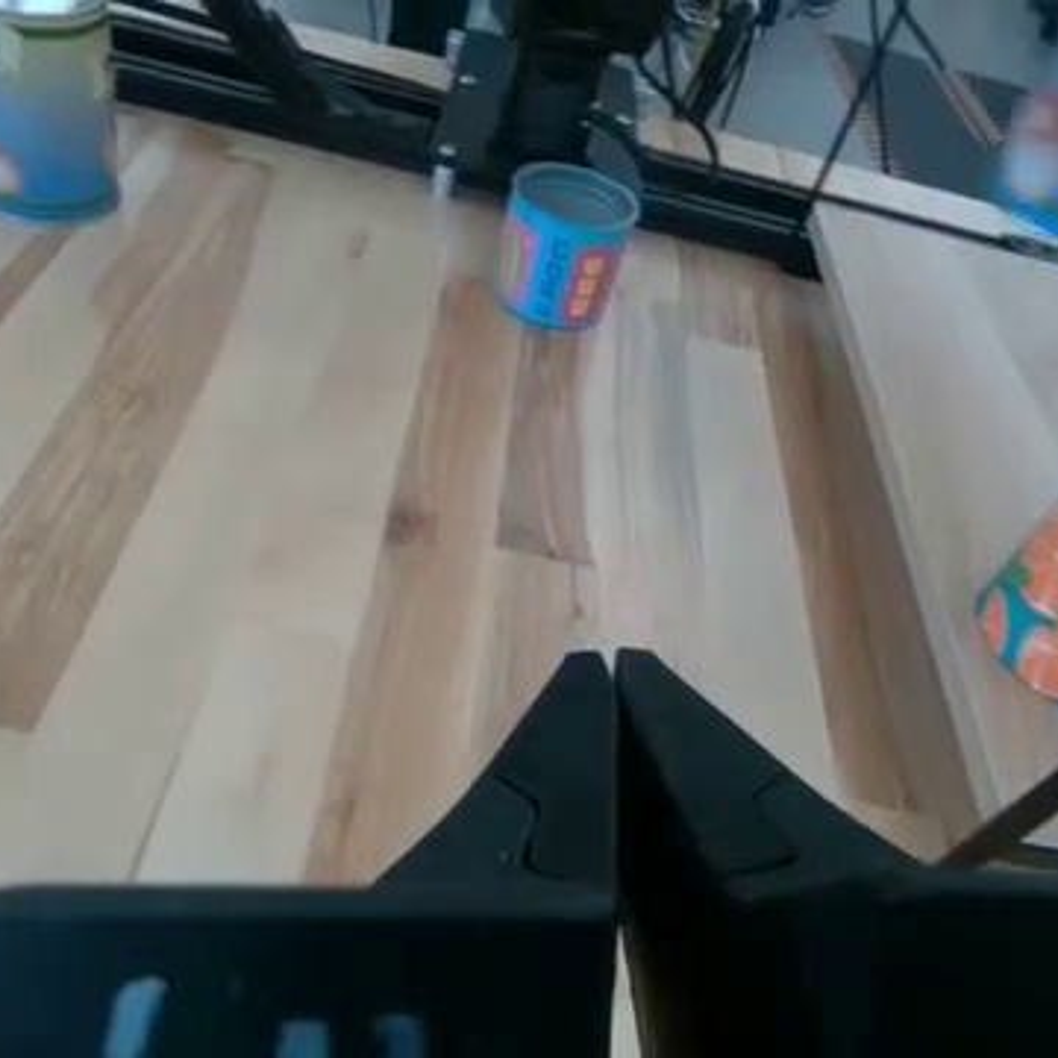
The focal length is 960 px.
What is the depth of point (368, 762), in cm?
31.2
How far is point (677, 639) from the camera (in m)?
0.38
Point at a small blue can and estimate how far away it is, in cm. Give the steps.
Position in the image: (568, 204)
Edges: (548, 328), (580, 169)
Span in pixels = sqrt((580 - 548)^2 + (328 - 169)^2) = 162 px
True span ≈ 8.6 cm
Depth = focal length * true span / span in pixels = 960 * 8.6 / 162 = 51.0 cm
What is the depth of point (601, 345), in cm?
50.4
